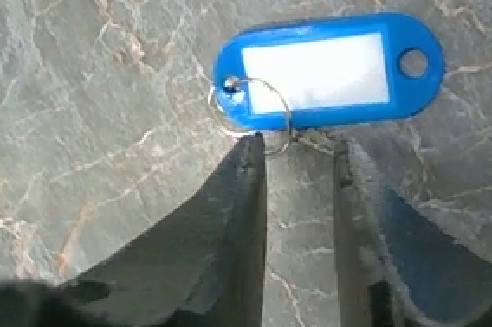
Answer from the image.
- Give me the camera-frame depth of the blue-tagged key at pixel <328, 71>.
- The blue-tagged key at pixel <328, 71> sits about 0.156 metres away.
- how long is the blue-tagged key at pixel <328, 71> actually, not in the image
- 0.048 metres end to end.
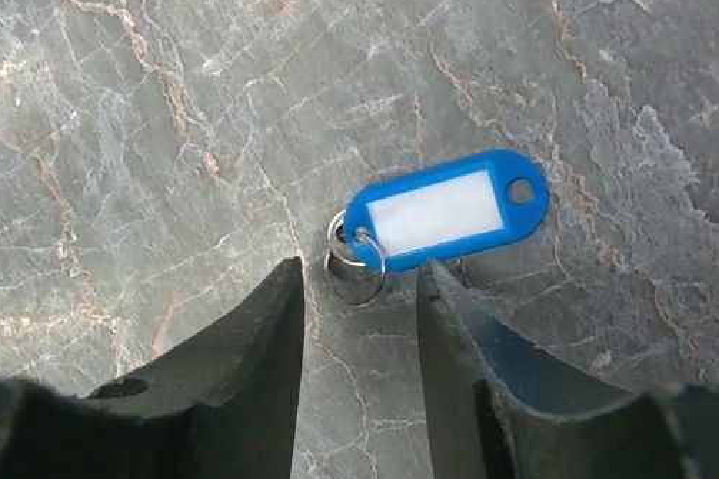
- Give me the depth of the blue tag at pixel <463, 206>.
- The blue tag at pixel <463, 206> sits about 0.145 metres away.
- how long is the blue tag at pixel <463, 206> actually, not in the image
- 0.049 metres end to end.
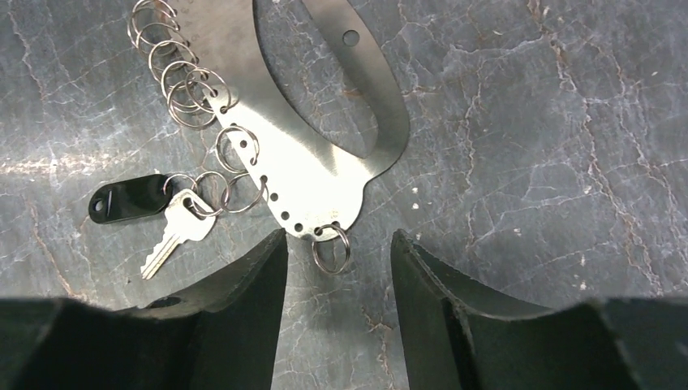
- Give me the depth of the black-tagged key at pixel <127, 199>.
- The black-tagged key at pixel <127, 199> sits about 0.179 metres away.
